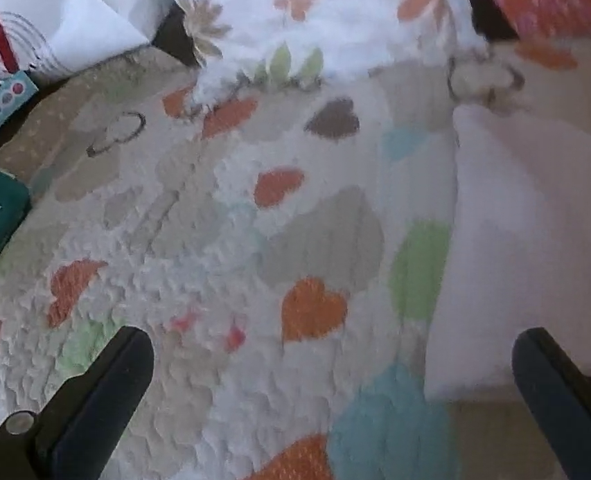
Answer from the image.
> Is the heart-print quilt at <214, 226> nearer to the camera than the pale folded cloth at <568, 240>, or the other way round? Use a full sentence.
Out of the pale folded cloth at <568, 240> and the heart-print quilt at <214, 226>, closest to the camera is the pale folded cloth.
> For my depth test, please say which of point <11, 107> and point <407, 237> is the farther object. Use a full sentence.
Comparing point <11, 107> with point <407, 237>, the object at greater depth is point <11, 107>.
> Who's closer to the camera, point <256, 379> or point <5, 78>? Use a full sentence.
Between point <256, 379> and point <5, 78>, the one that comes first in depth is point <256, 379>.
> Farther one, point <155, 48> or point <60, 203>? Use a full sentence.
Of point <155, 48> and point <60, 203>, the camera is farther from point <155, 48>.
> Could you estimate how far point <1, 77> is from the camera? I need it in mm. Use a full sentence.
Along the camera's viewing axis, point <1, 77> is 649 millimetres out.
